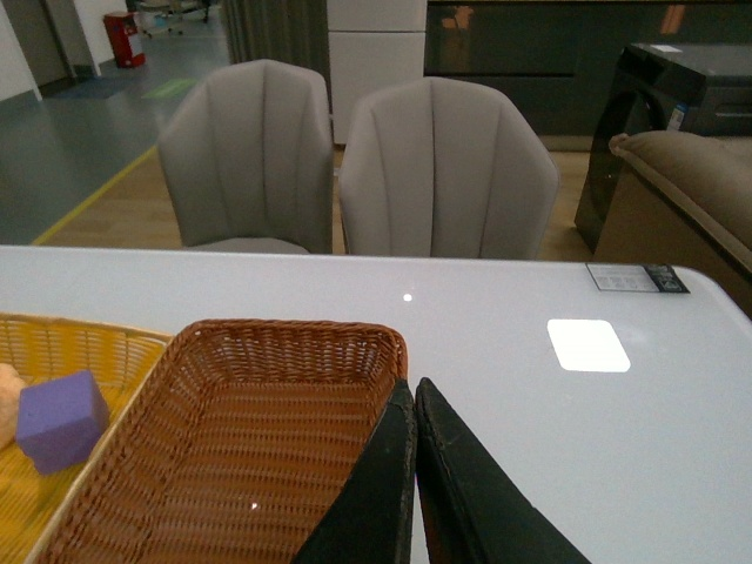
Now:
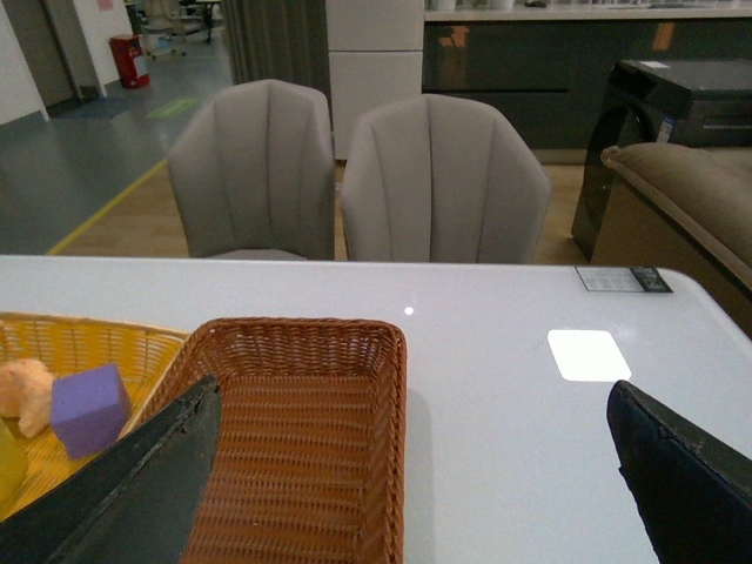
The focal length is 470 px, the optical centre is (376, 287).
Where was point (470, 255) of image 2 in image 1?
[473, 246]
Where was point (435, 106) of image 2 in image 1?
[439, 90]
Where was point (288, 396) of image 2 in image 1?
[279, 405]
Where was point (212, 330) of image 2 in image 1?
[197, 333]
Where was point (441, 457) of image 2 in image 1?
hidden
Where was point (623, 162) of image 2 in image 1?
[632, 151]
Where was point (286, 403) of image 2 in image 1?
[276, 413]
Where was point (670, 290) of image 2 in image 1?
[687, 291]
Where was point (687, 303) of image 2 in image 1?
[705, 305]
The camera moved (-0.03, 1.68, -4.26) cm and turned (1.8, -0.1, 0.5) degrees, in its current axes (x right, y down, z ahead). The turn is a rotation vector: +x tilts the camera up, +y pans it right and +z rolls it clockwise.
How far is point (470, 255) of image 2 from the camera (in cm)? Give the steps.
Match in image 1: (473, 246)
Lens distortion: small
With the camera's turn undone = (473, 246) rotated by (-1.8, 0.1, -0.5) degrees = (473, 260)
Disparity in y = 260 - 255 = 5 px, too small to triangulate
Depth by eye ≈ 109.2 cm
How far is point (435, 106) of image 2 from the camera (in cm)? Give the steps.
Match in image 1: (439, 90)
Lens distortion: small
With the camera's turn undone = (439, 90) rotated by (-1.8, 0.1, -0.5) degrees = (437, 107)
Disparity in x = 437 - 435 = 2 px, too small to triangulate
Depth by eye ≈ 99.4 cm
